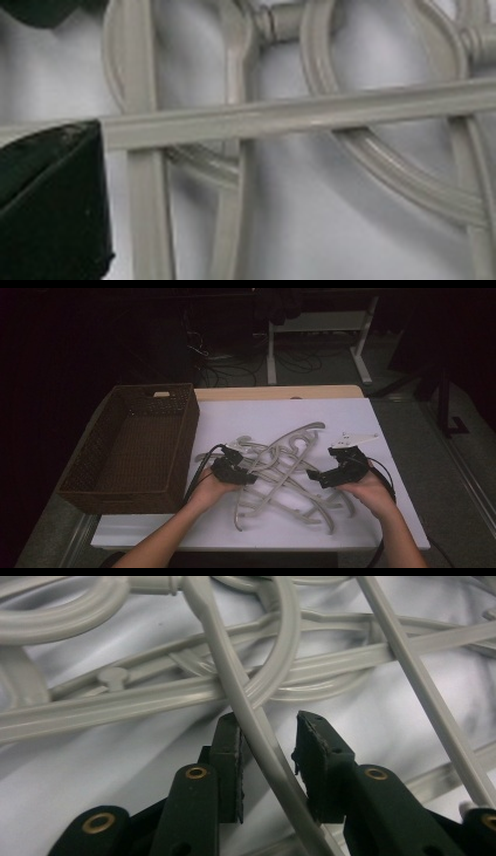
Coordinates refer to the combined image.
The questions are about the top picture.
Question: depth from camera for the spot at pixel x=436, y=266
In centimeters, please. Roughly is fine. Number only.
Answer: 18

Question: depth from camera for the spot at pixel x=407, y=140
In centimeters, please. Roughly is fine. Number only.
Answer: 20

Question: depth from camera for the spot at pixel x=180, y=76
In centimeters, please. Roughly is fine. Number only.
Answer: 23

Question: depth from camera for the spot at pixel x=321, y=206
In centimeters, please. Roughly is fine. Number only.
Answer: 19

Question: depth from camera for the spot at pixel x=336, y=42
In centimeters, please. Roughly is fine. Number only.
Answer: 22

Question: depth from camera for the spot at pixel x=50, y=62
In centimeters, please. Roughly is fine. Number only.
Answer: 24

